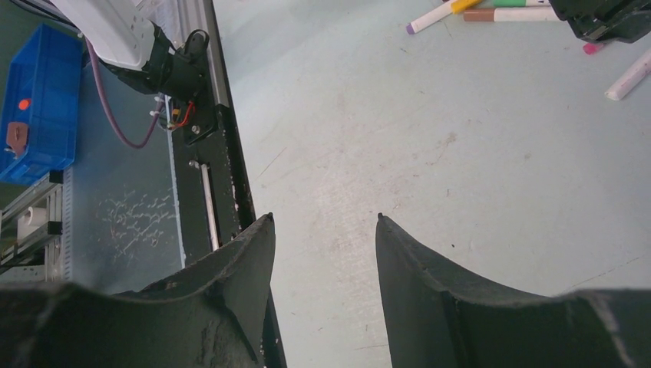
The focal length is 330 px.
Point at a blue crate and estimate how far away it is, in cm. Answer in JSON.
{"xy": [44, 77], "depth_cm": 74.2}
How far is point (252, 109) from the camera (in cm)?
49.1
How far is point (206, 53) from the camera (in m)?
0.558
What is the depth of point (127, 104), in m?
0.670
